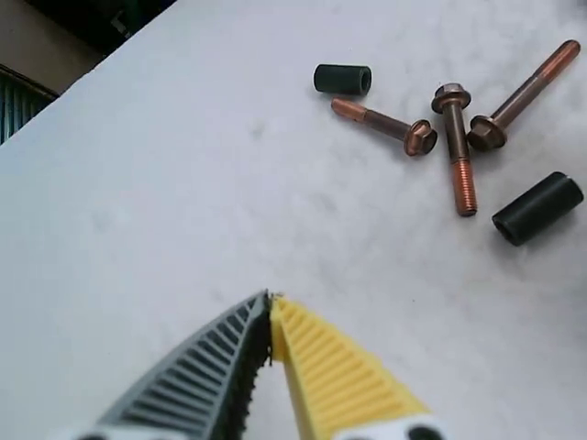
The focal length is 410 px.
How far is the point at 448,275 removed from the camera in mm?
204

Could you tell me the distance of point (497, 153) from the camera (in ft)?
0.698

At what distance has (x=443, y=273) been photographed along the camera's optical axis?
20.5cm

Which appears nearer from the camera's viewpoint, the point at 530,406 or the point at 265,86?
the point at 530,406

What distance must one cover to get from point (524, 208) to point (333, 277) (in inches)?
3.96

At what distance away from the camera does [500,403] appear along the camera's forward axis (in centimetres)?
17.3

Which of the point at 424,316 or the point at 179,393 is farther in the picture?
the point at 424,316

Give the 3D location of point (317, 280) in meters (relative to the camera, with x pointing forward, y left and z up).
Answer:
(0.236, -0.013, -0.034)

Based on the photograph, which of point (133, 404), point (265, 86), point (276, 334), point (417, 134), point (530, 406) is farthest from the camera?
point (265, 86)

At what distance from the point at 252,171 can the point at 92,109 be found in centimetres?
23.3

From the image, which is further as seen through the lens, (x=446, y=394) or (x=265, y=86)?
(x=265, y=86)

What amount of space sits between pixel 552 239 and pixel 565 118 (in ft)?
0.207

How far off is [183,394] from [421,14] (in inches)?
10.65

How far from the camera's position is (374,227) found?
0.760ft

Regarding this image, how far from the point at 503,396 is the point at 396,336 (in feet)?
0.164

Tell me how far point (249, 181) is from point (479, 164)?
147 mm

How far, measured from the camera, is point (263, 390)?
0.225 meters

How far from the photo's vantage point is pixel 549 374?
0.169 m

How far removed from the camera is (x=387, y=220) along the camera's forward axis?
0.230 m

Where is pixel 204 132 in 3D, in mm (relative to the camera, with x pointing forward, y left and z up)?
(329, 72, 71)

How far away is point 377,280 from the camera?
0.220 metres

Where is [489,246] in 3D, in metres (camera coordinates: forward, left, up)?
(0.199, -0.093, -0.012)

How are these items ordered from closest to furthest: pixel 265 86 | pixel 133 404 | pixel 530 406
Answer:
pixel 133 404, pixel 530 406, pixel 265 86
